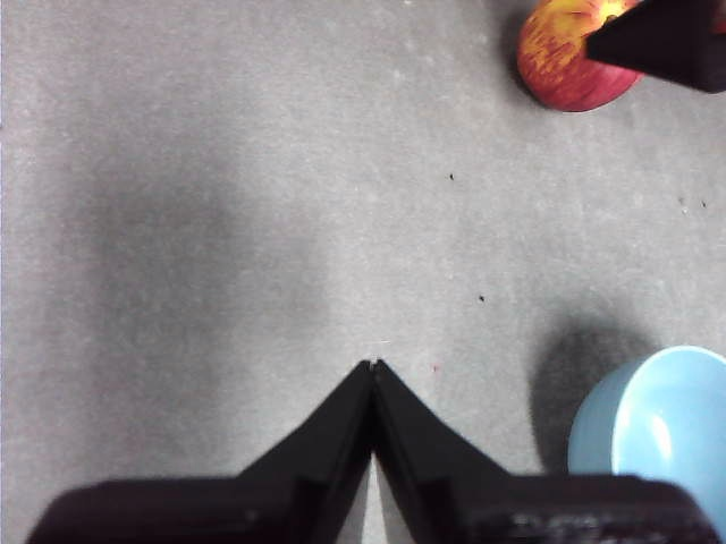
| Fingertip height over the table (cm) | 10.6 |
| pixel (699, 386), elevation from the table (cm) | 3.6 |
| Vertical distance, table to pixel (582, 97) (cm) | 3.0 |
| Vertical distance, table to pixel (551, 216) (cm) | 0.0 |
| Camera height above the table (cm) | 23.1 |
